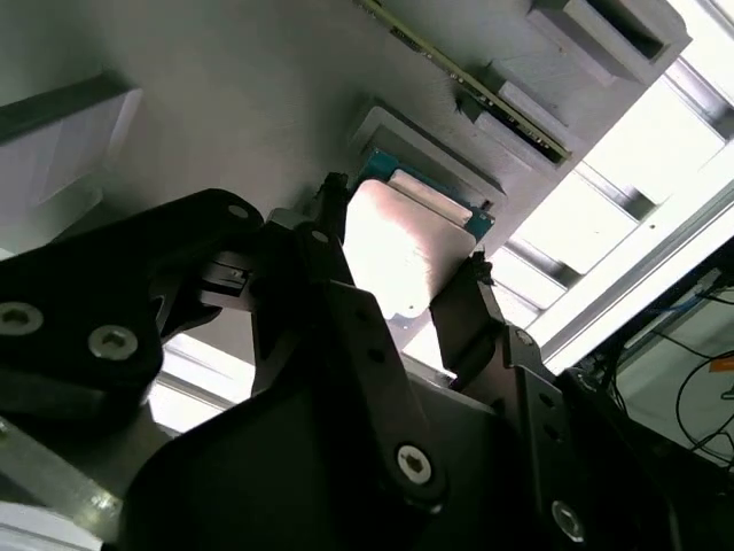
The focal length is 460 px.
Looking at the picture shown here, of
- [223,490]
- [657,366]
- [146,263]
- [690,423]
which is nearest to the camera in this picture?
[223,490]

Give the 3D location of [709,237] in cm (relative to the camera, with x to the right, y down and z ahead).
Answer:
(14.3, -1.5, 18.7)

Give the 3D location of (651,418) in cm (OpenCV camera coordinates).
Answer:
(81.3, 41.1, 127.5)

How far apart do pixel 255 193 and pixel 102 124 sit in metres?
0.054

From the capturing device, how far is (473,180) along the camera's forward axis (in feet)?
0.516

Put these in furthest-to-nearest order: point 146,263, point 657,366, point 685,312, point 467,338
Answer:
point 657,366 → point 685,312 → point 467,338 → point 146,263

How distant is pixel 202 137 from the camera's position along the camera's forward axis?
161mm

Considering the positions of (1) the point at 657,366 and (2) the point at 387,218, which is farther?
(1) the point at 657,366

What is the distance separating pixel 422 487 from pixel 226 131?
0.139 metres

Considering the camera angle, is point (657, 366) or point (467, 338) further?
point (657, 366)

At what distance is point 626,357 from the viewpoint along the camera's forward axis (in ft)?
3.760

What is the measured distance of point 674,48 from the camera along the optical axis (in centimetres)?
12.3

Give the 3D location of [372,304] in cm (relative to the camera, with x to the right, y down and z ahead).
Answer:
(0.1, 0.6, 9.2)

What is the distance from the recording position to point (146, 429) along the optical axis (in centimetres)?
6.4

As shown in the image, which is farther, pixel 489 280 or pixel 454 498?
pixel 489 280

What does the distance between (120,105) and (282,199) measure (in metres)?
0.062

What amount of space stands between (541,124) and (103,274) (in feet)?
0.398

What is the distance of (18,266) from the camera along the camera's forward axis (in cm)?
6.8

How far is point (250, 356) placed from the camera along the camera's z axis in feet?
0.721

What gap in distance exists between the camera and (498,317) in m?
0.128

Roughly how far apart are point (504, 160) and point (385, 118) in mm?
47

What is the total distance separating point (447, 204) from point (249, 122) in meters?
0.076

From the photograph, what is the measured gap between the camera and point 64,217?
0.179 m
